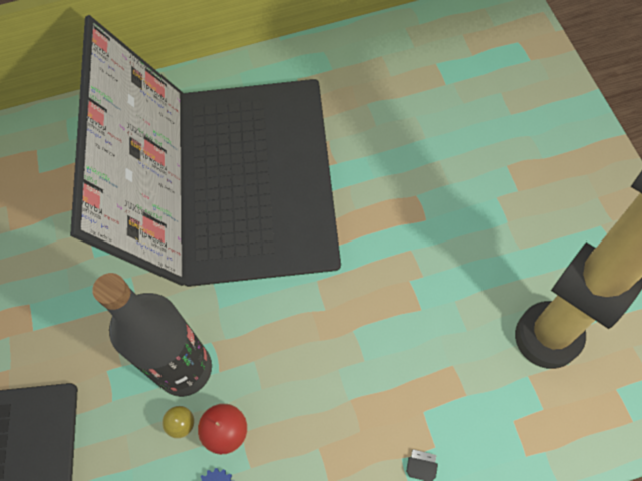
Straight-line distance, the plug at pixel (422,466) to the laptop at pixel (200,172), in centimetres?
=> 51.7 centimetres
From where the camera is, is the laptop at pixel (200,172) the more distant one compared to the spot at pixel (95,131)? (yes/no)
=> yes
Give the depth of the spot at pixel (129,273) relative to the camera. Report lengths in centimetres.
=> 93.5 centimetres
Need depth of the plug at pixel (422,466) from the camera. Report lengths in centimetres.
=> 80.3 centimetres
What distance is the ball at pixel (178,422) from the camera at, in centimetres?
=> 80.7 centimetres
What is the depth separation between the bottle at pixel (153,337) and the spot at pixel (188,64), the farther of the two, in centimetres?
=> 41.3 centimetres
